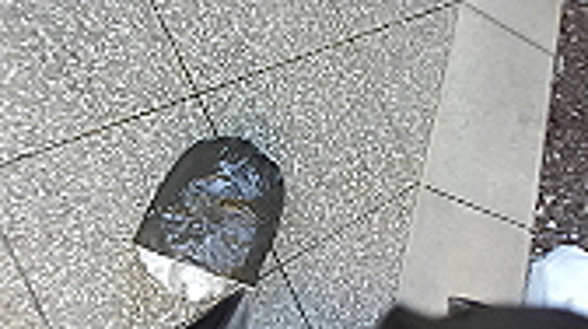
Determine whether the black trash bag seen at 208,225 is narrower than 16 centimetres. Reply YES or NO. NO
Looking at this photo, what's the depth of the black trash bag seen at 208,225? 73.1 centimetres, roughly.
